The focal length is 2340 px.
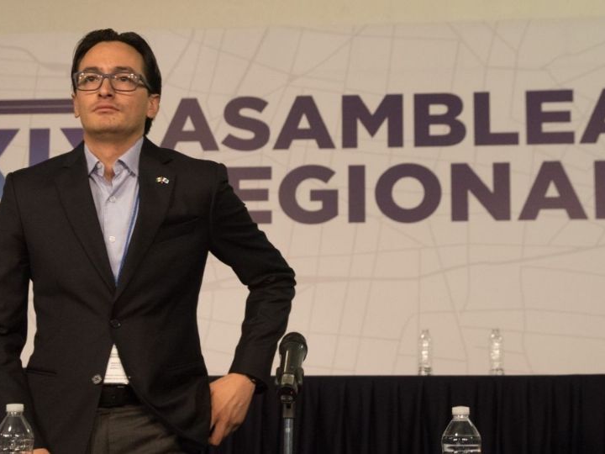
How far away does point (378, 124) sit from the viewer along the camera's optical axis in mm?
12415

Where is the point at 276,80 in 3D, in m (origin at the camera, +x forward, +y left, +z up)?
(12.54, 0.14, 0.79)

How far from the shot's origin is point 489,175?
40.2 feet

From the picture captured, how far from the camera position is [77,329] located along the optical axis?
4556mm

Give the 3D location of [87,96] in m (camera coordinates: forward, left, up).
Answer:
(4.84, 0.45, 0.27)

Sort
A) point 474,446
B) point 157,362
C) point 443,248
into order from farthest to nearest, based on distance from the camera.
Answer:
point 443,248 > point 474,446 > point 157,362

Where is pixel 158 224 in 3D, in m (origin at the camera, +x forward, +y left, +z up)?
(4.73, 0.29, 0.01)

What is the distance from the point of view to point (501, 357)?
11902 mm

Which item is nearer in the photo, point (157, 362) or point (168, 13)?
point (157, 362)

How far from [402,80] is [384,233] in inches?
33.9

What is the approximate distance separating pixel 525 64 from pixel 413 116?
0.65m

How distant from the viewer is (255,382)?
15.8 ft

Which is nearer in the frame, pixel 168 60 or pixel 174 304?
pixel 174 304

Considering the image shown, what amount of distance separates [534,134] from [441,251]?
800 mm

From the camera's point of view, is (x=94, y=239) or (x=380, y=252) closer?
(x=94, y=239)

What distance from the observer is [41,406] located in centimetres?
456

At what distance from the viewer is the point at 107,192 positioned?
4.88 m

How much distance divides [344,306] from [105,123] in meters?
7.42

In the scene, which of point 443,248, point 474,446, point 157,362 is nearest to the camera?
point 157,362

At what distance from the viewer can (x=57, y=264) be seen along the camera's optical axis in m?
4.63

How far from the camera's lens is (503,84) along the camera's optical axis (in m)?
12.4

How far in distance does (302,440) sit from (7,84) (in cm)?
407

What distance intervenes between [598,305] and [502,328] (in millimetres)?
500
